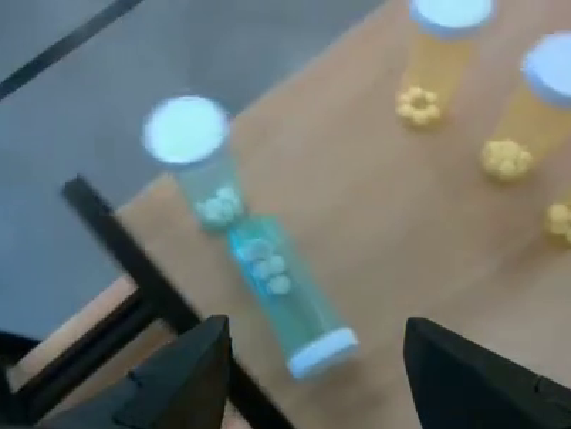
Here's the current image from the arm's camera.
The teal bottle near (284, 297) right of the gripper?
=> no
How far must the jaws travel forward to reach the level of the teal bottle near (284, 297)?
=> Around 6.8 cm to go.
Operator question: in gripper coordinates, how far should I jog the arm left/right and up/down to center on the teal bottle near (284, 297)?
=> Move the gripper 1.0 cm left and 2.0 cm down.
